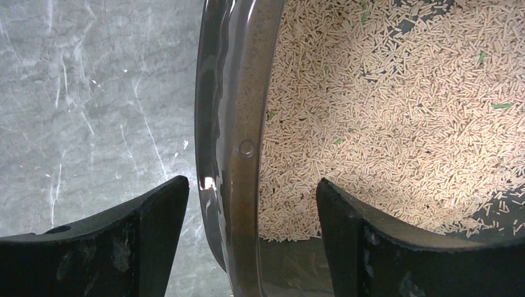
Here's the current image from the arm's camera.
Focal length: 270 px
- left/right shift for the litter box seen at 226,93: Left 0.007 meters.
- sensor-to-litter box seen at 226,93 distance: 0.102 meters.
